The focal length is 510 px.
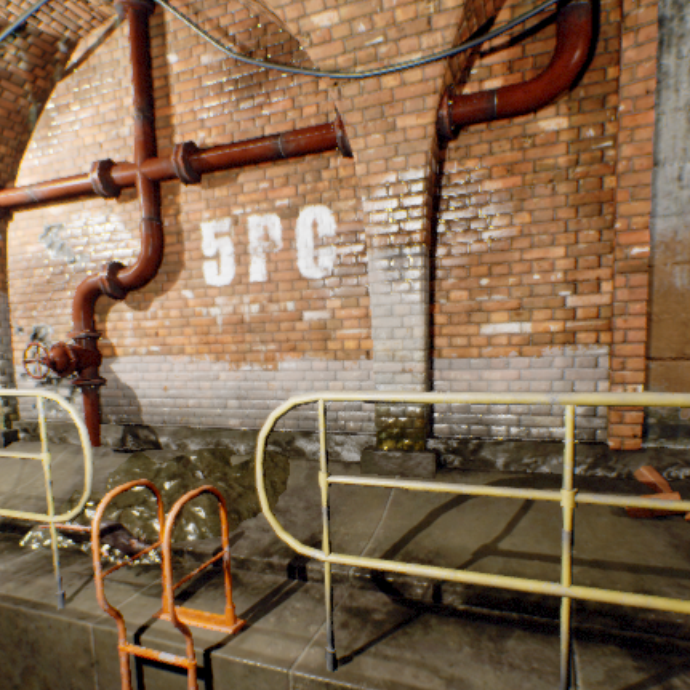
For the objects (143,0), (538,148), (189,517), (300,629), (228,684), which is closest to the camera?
(228,684)

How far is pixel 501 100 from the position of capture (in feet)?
12.9

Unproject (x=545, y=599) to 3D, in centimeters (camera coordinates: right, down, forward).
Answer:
(108, 139, 268)

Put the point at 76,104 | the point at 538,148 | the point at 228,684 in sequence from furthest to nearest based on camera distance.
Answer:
the point at 76,104, the point at 538,148, the point at 228,684

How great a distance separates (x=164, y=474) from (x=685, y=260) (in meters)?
4.50

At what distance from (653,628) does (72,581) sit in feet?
11.3

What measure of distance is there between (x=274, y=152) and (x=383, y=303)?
1.65 m

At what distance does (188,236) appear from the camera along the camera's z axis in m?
5.14

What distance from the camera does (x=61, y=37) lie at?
211 inches

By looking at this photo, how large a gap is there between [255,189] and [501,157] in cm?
215

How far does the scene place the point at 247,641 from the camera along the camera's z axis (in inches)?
98.4

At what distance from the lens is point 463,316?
4242 millimetres

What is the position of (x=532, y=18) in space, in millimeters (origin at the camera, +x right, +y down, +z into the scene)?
(1350, -2338, 4058)

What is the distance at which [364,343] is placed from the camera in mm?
4536

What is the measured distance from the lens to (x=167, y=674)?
8.24 ft

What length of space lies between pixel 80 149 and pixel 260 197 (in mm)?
2248

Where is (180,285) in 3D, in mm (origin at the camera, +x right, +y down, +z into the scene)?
(-1666, -570, 5191)

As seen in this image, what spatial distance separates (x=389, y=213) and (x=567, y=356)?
1763 mm

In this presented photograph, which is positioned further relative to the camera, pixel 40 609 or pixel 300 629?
pixel 40 609

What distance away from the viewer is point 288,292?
15.7 feet

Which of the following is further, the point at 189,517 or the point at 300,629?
the point at 189,517

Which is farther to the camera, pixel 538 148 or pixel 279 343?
pixel 279 343

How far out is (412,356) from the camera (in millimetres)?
4199
